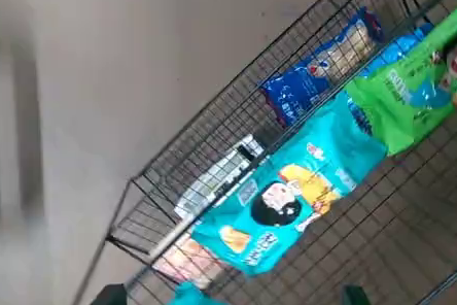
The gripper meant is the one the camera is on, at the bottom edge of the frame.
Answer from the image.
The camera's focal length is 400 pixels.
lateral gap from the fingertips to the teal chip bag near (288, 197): 2.6 centimetres right.
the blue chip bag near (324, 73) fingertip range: 43.7 centimetres.
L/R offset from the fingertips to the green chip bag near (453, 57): 11.7 centimetres right.
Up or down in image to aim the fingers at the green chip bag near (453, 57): Up.
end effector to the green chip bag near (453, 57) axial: 7.8 centimetres.
